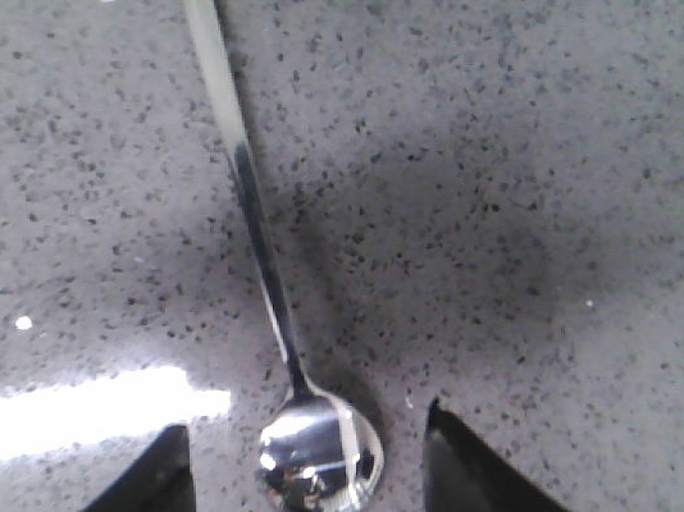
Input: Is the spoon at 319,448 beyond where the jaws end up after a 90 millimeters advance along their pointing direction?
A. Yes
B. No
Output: B
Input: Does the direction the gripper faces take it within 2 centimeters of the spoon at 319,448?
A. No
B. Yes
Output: A
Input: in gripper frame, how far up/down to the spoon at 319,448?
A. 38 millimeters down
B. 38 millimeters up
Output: A
